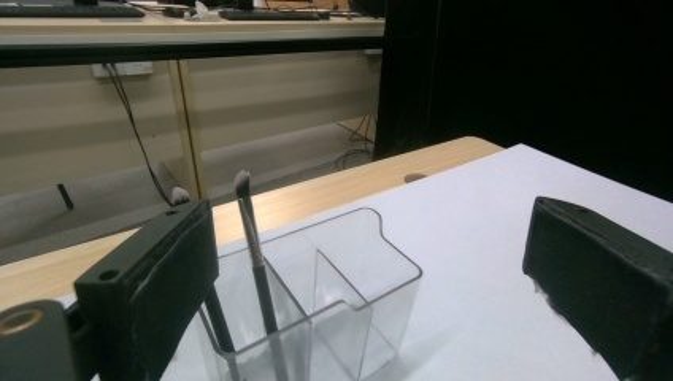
How far is pixel 557,135 from where the picture was taken?
about 105.6 cm
How far into the scene is pixel 437,24, counting from the camera?
about 136.4 cm
Find the depth of pixel 515,294.
about 32.0 cm
Tell me the distance between pixel 515,294 and pixel 51,245.
about 158.5 cm
